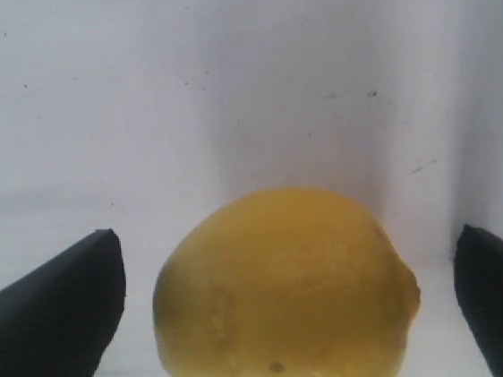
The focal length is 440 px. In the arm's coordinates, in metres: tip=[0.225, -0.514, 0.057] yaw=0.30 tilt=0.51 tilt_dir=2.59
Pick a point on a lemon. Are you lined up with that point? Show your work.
Lemon: pixel (286, 287)
Going straight down, the gripper lands at: (291, 259)
Offset right in the picture ≈ 0.009 m
Offset up in the picture ≈ 0.002 m
Picture right, in the arm's axes = (cos(yaw), sin(yaw)) = (cos(0.30), sin(0.30)) = (0.955, 0.296)
Picture up, in the arm's axes = (-sin(yaw), cos(yaw)) = (-0.296, 0.955)
Move = offset right · picture right + offset up · picture up = 0.009 · (0.955, 0.296) + 0.002 · (-0.296, 0.955) = (0.008, 0.005) m
New position = tip + move = (0.225, -0.514) + (0.008, 0.005) = (0.233, -0.509) m
Length of the move = √(0.008² + 0.005²) = 0.009 m
Lined up (within 0.02 m)? 0.009 < 0.02, so yes
